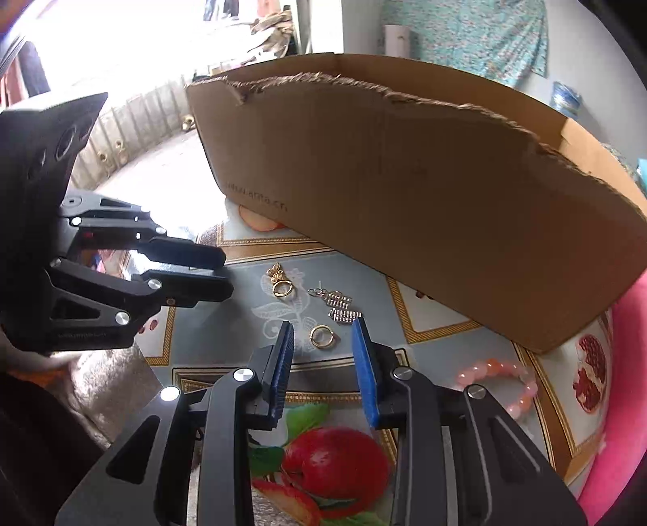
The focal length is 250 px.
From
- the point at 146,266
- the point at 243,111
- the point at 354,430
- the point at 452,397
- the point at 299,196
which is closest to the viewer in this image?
the point at 452,397

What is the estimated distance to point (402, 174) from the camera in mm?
96

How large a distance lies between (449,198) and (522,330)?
0.092m

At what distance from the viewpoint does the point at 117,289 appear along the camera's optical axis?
88 mm

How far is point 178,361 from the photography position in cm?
12.4

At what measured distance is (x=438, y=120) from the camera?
6.8 cm

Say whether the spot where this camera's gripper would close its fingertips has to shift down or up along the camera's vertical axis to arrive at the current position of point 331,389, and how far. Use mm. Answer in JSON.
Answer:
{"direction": "down", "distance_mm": 24}

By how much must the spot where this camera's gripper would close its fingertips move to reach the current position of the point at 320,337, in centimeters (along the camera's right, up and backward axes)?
(-0.1, -0.1, -0.3)

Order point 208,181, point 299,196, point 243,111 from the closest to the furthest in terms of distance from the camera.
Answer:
1. point 243,111
2. point 299,196
3. point 208,181

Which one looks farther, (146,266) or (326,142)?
(146,266)

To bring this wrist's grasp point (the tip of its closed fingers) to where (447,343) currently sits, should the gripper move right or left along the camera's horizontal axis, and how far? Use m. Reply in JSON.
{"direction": "right", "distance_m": 0.071}

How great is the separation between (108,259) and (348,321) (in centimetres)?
23.6

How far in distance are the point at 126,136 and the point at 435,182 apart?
258.8 centimetres

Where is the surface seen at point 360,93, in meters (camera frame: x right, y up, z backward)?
(0.015, 0.067, -0.077)

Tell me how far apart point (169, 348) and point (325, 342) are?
0.321 feet

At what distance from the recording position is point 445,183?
85 mm

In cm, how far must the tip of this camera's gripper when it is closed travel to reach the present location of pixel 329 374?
2.1

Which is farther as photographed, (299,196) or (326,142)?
(299,196)

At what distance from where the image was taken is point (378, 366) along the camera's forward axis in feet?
0.269

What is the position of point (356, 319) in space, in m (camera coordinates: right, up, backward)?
(0.017, -0.025, -0.116)

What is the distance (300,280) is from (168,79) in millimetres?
2614

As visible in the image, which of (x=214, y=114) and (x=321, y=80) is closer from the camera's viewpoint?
(x=321, y=80)

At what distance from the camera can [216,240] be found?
0.606ft

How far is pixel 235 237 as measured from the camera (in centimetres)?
18.5

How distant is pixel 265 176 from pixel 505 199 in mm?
139

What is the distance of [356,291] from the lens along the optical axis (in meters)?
0.149

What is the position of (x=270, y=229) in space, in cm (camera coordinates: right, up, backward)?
(-3.9, 2.9, -18.7)
